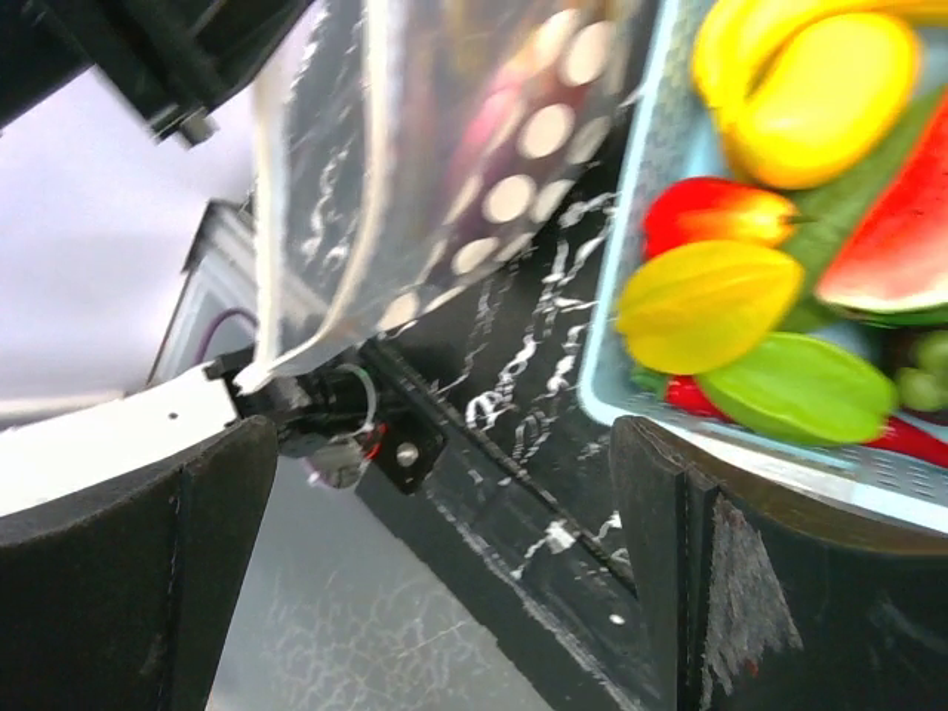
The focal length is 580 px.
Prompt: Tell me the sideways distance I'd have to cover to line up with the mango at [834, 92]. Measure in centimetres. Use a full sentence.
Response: For the fingers to line up with the mango at [834, 92], the hand should shift 18.0 centimeters right.

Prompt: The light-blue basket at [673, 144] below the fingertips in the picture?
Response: No.

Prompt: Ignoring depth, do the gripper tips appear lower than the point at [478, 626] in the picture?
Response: No.

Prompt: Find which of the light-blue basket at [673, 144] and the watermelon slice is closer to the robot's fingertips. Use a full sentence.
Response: Of the light-blue basket and the watermelon slice, the one with less distance to the fingertips is the watermelon slice.

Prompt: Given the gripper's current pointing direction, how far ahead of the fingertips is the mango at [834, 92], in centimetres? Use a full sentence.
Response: Measured along the approach axis, the fingertips are short of the mango at [834, 92] by 18.4 centimeters.

